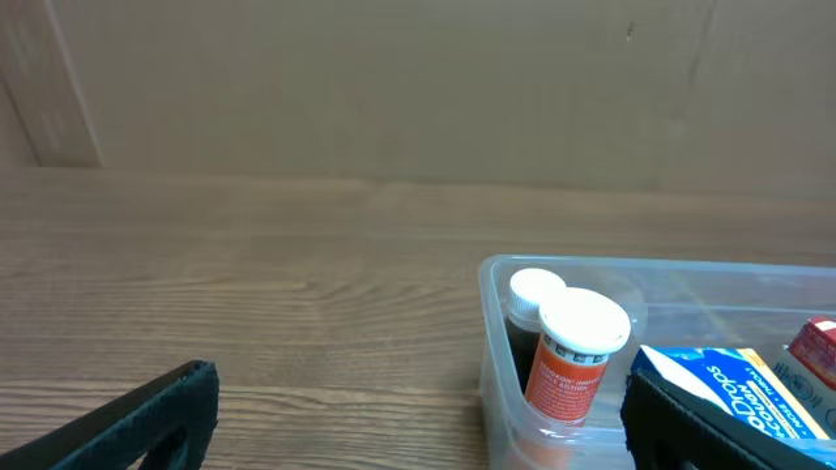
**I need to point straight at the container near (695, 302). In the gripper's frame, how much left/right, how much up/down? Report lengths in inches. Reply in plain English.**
It's 7.3 inches to the right and 3.6 inches down in the gripper's frame.

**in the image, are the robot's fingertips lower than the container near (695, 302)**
Yes.

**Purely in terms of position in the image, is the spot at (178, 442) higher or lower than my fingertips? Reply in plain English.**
The spot at (178, 442) is lower in the image.

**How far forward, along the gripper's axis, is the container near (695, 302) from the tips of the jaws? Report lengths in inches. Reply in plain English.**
The container near (695, 302) is 6.4 inches ahead.

